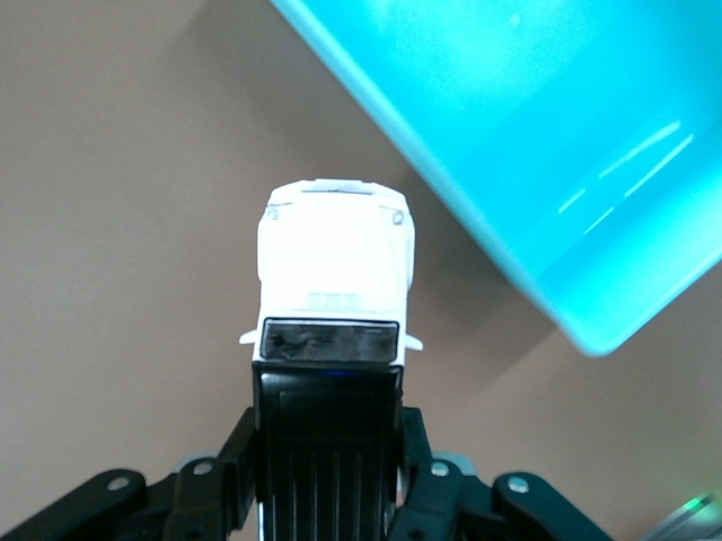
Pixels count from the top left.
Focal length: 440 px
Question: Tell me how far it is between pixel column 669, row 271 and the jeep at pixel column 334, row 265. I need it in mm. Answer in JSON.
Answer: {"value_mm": 212}

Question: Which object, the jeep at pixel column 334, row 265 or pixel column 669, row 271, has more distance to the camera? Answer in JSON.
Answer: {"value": "pixel column 669, row 271"}

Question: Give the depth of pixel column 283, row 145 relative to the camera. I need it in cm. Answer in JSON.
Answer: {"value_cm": 29.4}

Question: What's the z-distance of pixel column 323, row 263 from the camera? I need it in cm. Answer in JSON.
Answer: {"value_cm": 13.4}

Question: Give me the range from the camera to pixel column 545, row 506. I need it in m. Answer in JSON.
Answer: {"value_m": 0.099}

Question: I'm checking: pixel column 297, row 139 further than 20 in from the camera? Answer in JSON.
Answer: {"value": false}

